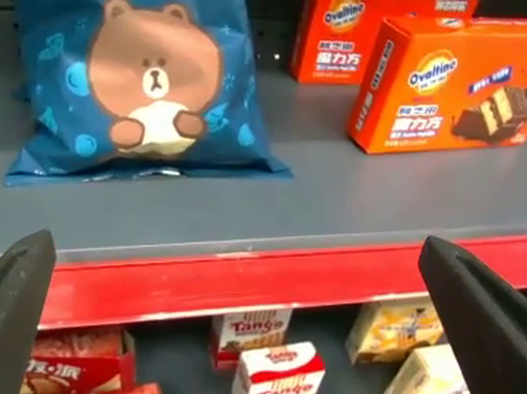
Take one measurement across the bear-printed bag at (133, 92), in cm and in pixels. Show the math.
Real span: about 16.1 cm
Opposite edges: (28, 92), (256, 92)
Span in pixels = 256 - 28 = 228 px
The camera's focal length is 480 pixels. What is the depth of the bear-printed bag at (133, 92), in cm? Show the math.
Distance = focal length * real span / span in pixels = 480 * 16.1 / 228 = 33.9 cm
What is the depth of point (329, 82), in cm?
54.4
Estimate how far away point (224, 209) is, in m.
0.36
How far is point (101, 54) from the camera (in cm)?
31.0
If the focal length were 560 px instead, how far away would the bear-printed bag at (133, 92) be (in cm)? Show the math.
Distance = focal length * real span / span in pixels = 560 * 16.1 / 228 = 39.5 cm
